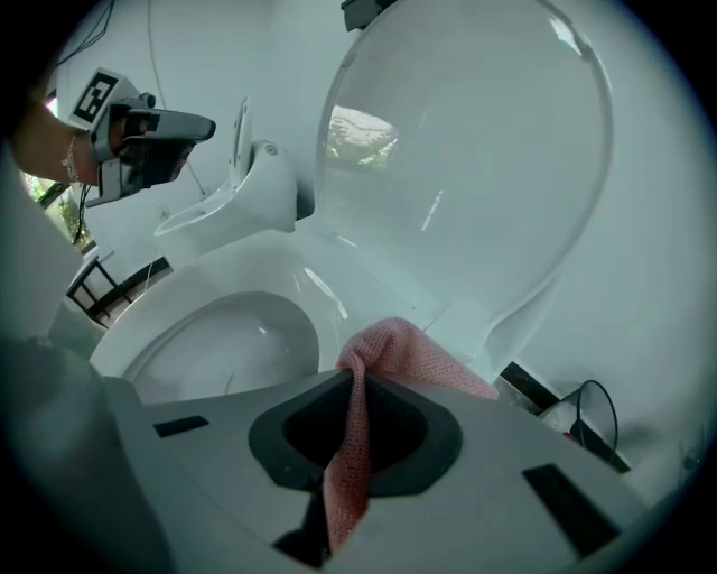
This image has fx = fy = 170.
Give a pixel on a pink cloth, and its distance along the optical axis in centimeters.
(406, 353), 11.3 centimeters
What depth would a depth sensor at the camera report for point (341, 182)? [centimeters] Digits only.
24.1
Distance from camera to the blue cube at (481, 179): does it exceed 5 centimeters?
Not in frame
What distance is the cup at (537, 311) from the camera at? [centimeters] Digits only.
No cup in this image
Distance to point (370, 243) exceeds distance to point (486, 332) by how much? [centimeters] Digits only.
10.7
